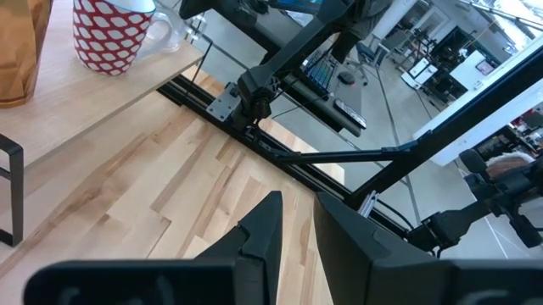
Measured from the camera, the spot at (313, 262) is 56.4 cm away.
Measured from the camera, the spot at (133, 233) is 40.6 cm away.
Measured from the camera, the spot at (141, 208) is 43.6 cm away.
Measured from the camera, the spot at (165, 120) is 58.9 cm away.
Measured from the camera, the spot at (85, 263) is 3.5 cm away.
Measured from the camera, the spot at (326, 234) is 8.5 cm away.
